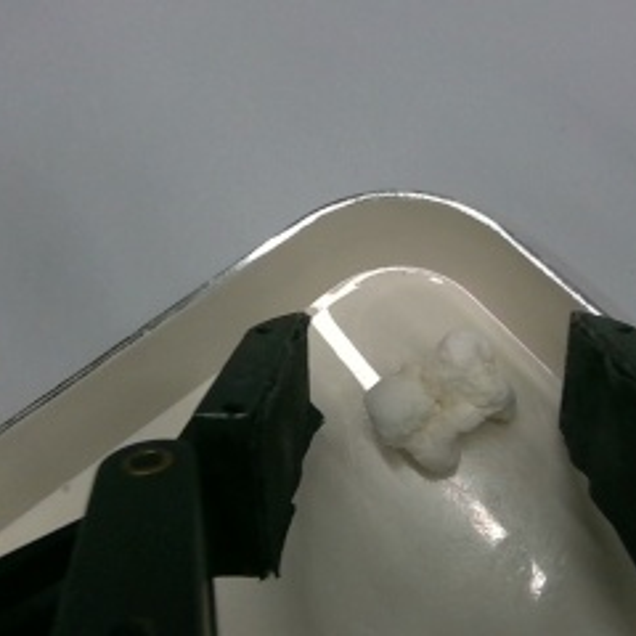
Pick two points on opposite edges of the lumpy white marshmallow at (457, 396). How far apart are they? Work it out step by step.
Physical span ≈ 2.5 cm
Edges: (387, 446), (500, 367)
Apparent span = √((500 − 387)² + (446 − 367)²) = 138 px
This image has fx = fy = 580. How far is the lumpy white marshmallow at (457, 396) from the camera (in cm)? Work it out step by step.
Distance from the camera = focal length × physical span / apparent span = 580 × 2.5 / 138 = 10.5 cm
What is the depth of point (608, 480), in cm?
8.0
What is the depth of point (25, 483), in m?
0.110
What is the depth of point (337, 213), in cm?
12.0
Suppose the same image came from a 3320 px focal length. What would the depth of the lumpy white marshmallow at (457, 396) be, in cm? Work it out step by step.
Distance from the camera = focal length × physical span / apparent span = 3320 × 2.5 / 138 = 60.1 cm
